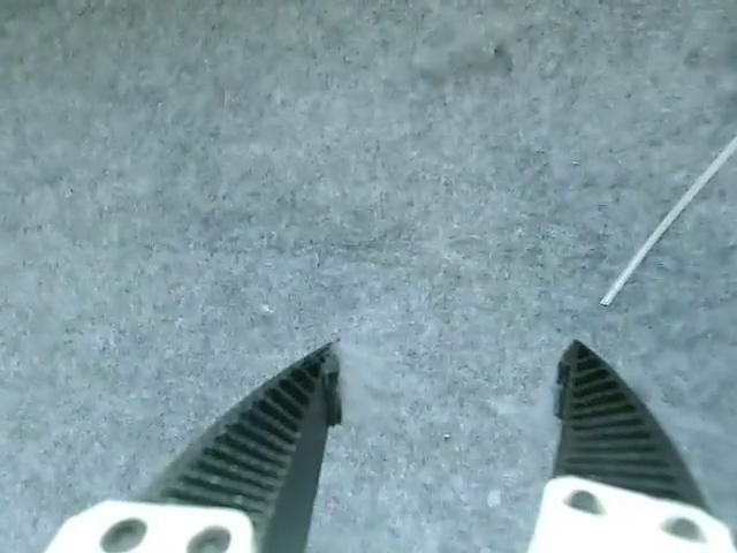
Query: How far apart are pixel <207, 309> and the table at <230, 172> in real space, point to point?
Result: 7.0 cm
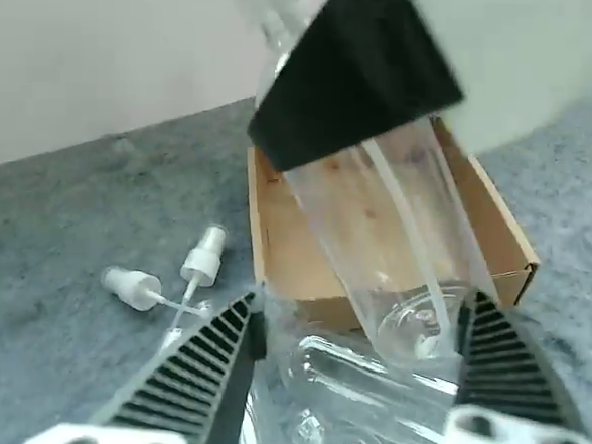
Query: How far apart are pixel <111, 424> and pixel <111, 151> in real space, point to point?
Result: 55.2 cm
